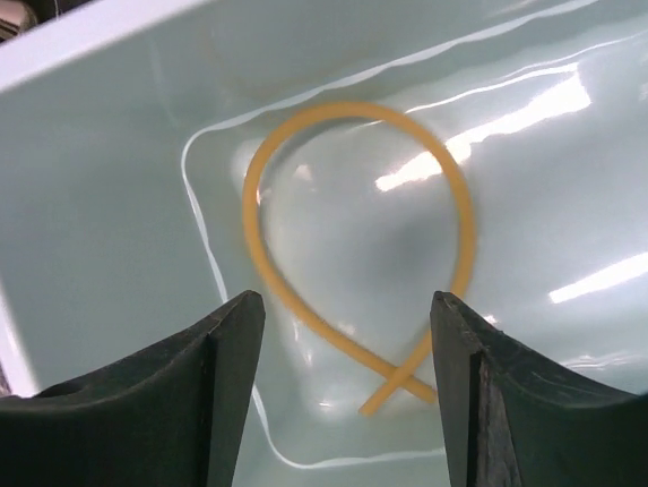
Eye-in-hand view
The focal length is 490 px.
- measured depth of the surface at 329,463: 10.1 inches.
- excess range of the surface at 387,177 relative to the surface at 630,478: 8.3 inches.
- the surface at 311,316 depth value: 11.1 inches.
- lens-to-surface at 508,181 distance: 9.2 inches.
